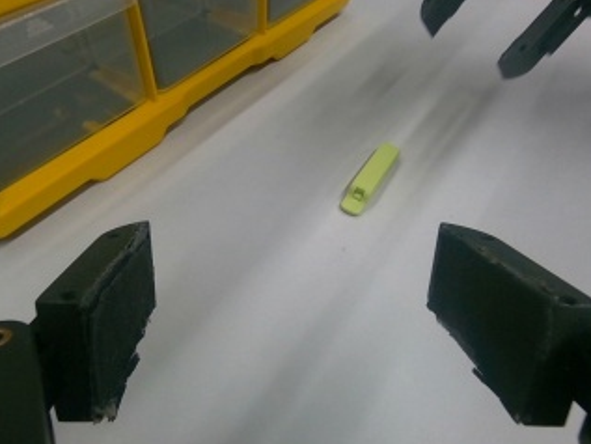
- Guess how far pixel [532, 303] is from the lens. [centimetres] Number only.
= 7.4
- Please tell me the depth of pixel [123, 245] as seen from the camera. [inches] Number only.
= 3.3
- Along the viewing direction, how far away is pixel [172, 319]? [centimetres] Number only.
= 19.8
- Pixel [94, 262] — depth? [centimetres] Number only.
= 7.5
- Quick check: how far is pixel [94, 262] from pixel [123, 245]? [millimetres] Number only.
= 8
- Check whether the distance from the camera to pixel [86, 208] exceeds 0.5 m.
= No.
